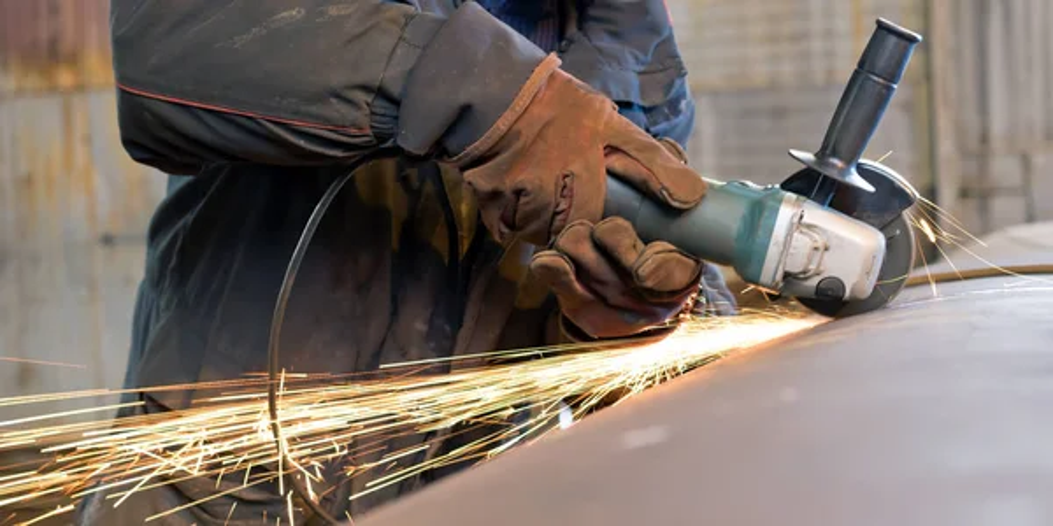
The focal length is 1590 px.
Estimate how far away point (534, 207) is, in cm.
116.4
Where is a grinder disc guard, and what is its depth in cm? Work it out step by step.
Position in the image: (873, 214)
Edge pixels: (859, 162), (883, 305)
Apparent span = √((883 − 859)² + (305 − 162)²) = 145 px
Actual span ≈ 11.4 cm
Depth = focal length × actual span ÷ apparent span = 1590 × 11.4 ÷ 145 = 125.0 cm
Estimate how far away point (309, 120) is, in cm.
114.6
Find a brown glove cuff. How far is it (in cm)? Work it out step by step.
Position in the image: (509, 113)
Edge pixels: (462, 165), (558, 58)
Apparent span = √((558 − 462)² + (165 − 58)²) = 144 px
Actual span ≈ 10.4 cm
Depth = focal length × actual span ÷ apparent span = 1590 × 10.4 ÷ 144 = 114.8 cm
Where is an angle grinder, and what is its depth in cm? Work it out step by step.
Position in the image: (808, 209)
Edge pixels: (713, 262), (920, 41)
Apparent span = √((920 − 713)² + (262 − 41)²) = 303 px
Actual span ≈ 22.5 cm
Depth = focal length × actual span ÷ apparent span = 1590 × 22.5 ÷ 303 = 118.1 cm
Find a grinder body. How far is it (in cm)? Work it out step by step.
Position in the image: (764, 237)
Edge pixels: (606, 202), (880, 265)
Apparent span = √((880 − 606)² + (265 − 202)²) = 281 px
Actual span ≈ 20.5 cm
Depth = focal length × actual span ÷ apparent span = 1590 × 20.5 ÷ 281 = 116.0 cm
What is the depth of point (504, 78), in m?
1.143
